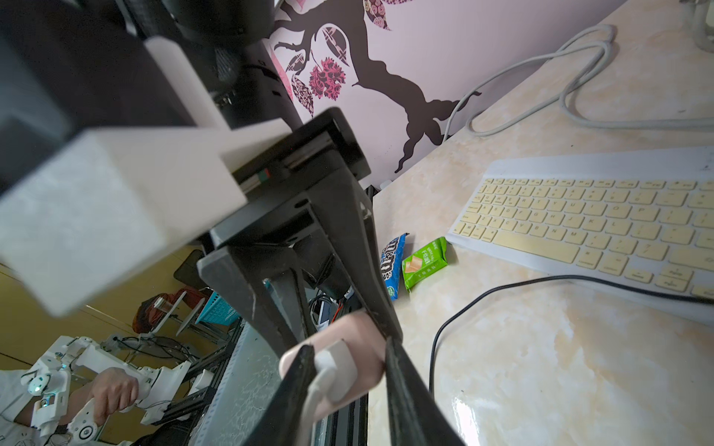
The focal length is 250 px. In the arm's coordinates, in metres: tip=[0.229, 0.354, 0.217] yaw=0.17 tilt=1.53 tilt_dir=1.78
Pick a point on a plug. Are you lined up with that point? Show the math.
Plug: pixel (339, 369)
Where the gripper would land if it went straight down: below the image
Gap right in the image ~ -0.002 m
Gap up in the image ~ -0.006 m (measured in the arm's xy plane; from this camera angle, the point appears above the landing spot)
Image right, in the arm's axes = (cos(yaw), sin(yaw)) = (cos(0.17), sin(0.17)) = (0.986, 0.169)
Image up, in the arm's axes = (-sin(yaw), cos(yaw)) = (-0.169, 0.986)
Move = gap right * image right + gap up * image up = -0.002 * (0.986, 0.169) + (-0.006) * (-0.169, 0.986) = (-0.001, -0.006) m
Goal = tip + move = (0.229, 0.354) + (-0.001, -0.006) = (0.228, 0.348) m
Length of the move = sqrt((-0.001)**2 + (-0.006)**2) = 0.006 m
Lined up (within 0.02 m)? 0.006 < 0.02, so yes
